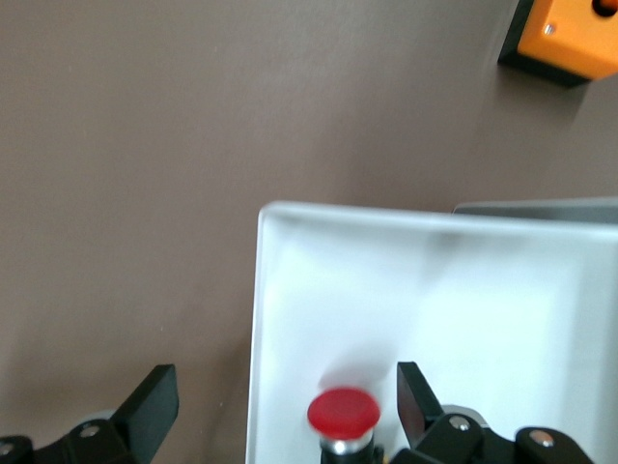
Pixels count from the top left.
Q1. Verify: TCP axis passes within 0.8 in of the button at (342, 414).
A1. No

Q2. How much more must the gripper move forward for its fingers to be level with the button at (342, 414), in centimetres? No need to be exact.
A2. 3 cm

